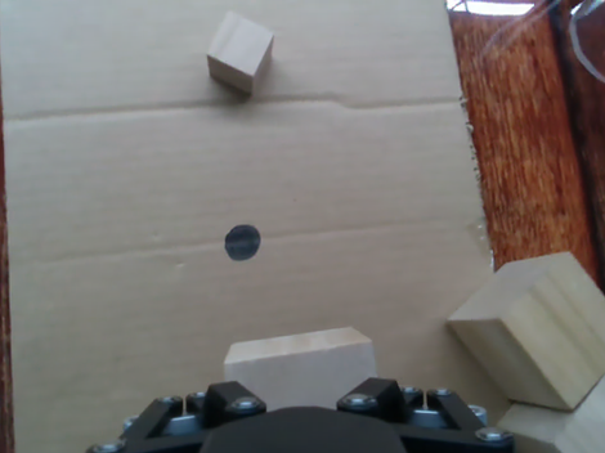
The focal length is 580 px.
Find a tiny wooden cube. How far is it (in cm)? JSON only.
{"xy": [541, 327], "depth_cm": 30.3}
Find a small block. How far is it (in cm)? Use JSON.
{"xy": [240, 50], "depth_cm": 33.8}
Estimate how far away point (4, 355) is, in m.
0.331
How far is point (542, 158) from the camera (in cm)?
39.1
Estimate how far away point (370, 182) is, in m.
0.367
